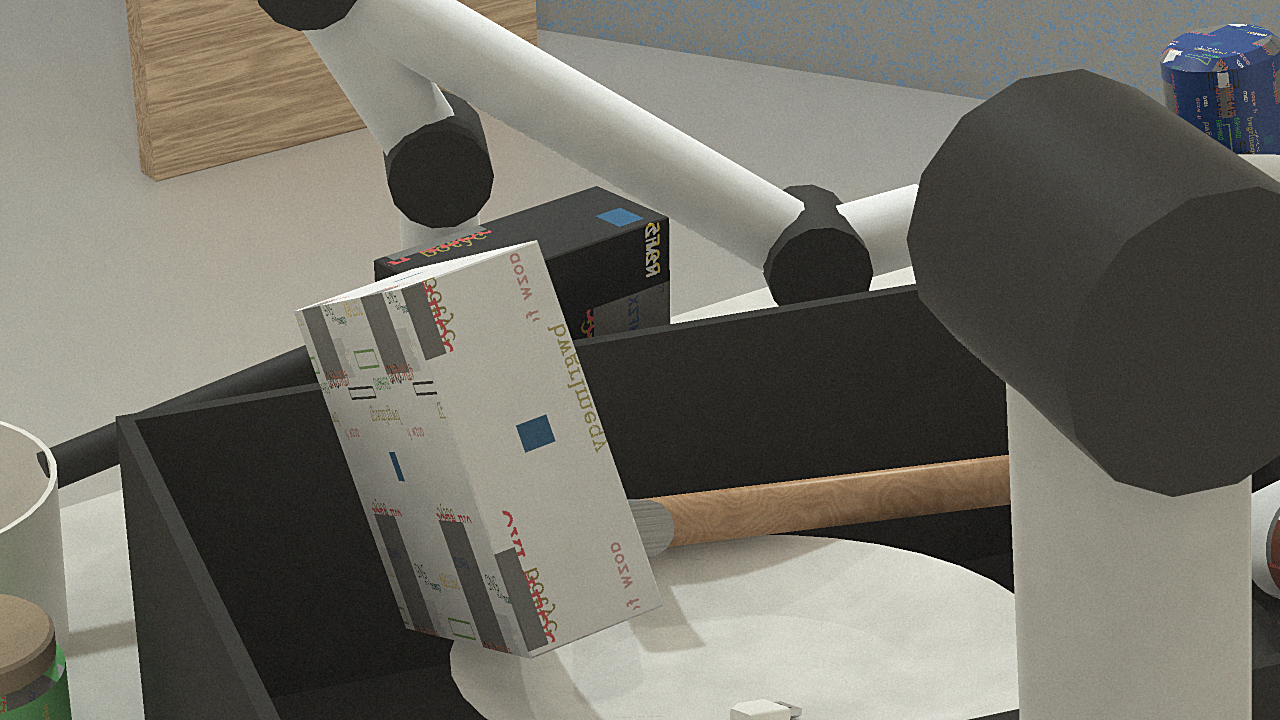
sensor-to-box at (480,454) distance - 1.23 m
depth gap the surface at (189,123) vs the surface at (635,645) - 2.79 m
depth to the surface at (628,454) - 1.57 m
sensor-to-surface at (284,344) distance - 3.75 m
